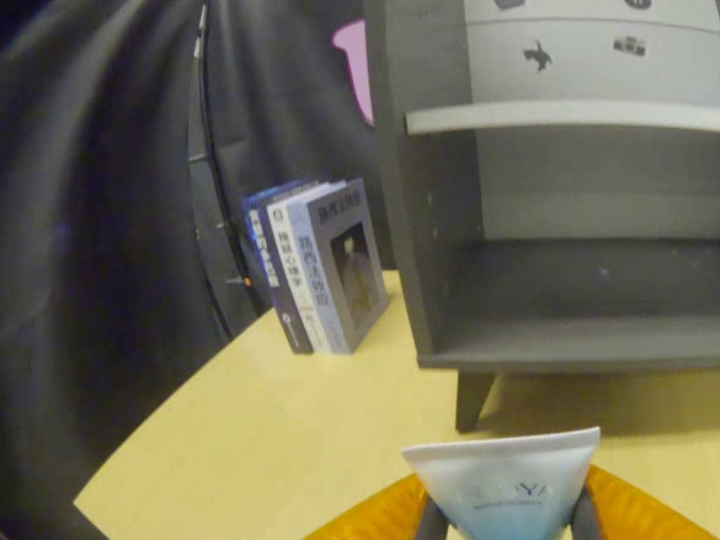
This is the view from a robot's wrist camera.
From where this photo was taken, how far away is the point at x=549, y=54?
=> 40.6 centimeters
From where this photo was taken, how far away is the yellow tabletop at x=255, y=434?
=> 47.4 centimeters
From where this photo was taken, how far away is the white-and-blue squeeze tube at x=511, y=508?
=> 9.1 centimeters
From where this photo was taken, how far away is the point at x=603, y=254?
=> 41.7 centimeters
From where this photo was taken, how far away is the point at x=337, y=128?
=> 71.6 centimeters
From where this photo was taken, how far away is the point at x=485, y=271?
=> 44.7 centimeters
